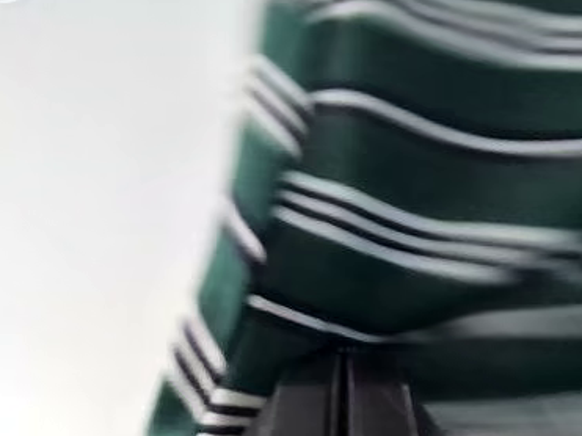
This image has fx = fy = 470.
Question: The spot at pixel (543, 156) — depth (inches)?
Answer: 3.1 in

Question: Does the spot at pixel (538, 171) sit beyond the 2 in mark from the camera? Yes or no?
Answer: yes

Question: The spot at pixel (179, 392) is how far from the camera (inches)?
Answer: 3.7 in

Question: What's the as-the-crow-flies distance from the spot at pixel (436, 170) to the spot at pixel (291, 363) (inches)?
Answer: 1.7 in

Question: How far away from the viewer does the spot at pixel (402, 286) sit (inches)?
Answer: 3.3 in

